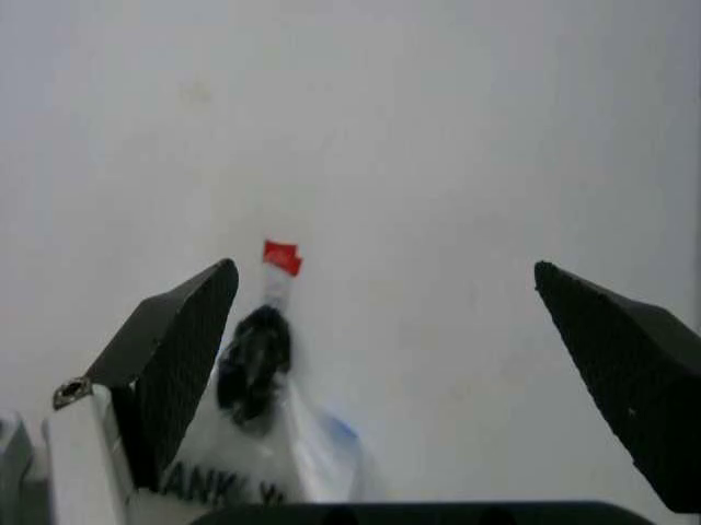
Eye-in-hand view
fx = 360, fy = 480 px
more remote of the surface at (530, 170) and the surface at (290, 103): surface at (290, 103)
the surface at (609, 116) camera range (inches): 17.5
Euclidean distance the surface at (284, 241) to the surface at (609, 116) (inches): 17.4
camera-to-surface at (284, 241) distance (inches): 19.8
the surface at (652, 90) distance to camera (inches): 17.3
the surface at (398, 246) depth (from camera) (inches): 18.6
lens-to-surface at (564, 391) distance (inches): 16.2
